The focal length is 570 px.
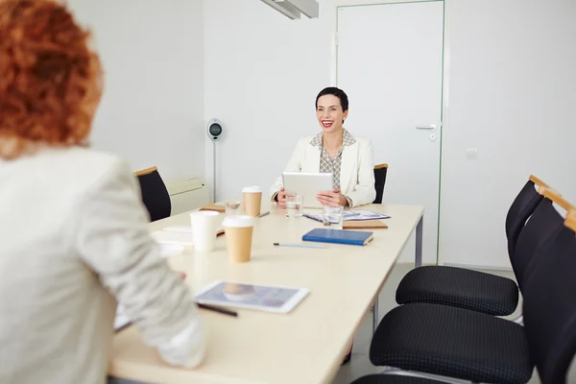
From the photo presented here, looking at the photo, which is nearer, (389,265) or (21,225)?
(21,225)

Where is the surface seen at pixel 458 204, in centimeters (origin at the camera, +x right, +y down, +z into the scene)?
(144, 10, 478)

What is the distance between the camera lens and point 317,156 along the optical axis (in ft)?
11.1

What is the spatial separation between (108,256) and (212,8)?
4.92 m

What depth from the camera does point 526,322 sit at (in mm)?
1591

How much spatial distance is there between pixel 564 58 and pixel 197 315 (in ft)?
14.5

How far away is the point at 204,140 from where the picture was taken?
5.52m

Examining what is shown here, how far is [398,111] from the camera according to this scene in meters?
4.84

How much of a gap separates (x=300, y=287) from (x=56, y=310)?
0.69m

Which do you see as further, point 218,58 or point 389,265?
point 218,58

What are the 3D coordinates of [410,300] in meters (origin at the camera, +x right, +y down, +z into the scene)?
(0.49, 0.43, 2.26)

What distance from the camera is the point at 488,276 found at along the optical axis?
8.22ft

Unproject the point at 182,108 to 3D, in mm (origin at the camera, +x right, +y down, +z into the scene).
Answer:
(-948, -749, 5098)

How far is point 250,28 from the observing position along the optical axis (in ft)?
17.2

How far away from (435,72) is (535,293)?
11.5 feet

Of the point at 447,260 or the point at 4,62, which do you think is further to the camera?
the point at 447,260

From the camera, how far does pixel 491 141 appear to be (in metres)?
4.67

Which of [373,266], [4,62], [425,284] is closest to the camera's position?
[4,62]

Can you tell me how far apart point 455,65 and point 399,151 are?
2.74 ft

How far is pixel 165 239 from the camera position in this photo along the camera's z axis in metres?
1.99

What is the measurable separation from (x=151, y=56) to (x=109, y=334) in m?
3.92

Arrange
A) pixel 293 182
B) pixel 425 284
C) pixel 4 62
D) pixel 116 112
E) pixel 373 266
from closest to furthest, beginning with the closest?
pixel 4 62
pixel 373 266
pixel 425 284
pixel 293 182
pixel 116 112

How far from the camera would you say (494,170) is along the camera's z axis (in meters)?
4.68
